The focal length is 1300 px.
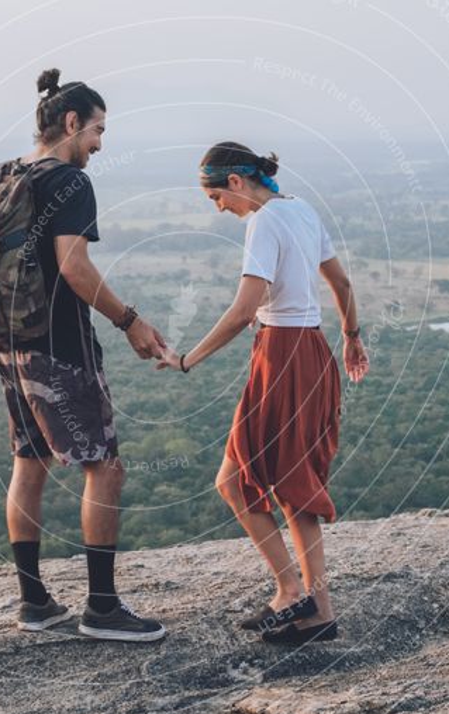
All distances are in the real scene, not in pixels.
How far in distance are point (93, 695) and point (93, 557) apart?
2.26 ft

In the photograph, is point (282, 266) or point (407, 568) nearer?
point (282, 266)

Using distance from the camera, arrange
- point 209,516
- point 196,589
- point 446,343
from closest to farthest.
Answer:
point 196,589 < point 209,516 < point 446,343

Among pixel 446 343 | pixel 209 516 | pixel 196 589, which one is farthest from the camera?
pixel 446 343

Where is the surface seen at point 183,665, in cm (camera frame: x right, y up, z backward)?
(-17, -131, -552)

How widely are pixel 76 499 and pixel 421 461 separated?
14.1 feet

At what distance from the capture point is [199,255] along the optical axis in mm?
11947

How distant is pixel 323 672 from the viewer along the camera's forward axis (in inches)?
217

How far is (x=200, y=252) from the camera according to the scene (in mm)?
11729

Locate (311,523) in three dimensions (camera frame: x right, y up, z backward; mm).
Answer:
(382, -730, -5702)

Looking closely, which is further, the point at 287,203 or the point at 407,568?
the point at 407,568

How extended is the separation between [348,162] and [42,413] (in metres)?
2.37

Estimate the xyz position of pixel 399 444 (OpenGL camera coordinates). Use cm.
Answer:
(161, -81, -1207)

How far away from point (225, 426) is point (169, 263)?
1.70 meters

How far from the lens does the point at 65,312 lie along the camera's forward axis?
5.55 m

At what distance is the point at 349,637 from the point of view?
585 centimetres

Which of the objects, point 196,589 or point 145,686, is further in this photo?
point 196,589

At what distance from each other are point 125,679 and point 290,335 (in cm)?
161

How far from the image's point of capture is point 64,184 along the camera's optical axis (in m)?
5.42

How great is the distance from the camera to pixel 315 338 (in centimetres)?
567

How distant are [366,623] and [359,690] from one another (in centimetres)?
84

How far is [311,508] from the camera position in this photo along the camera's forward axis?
5.64m

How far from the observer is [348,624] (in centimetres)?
595
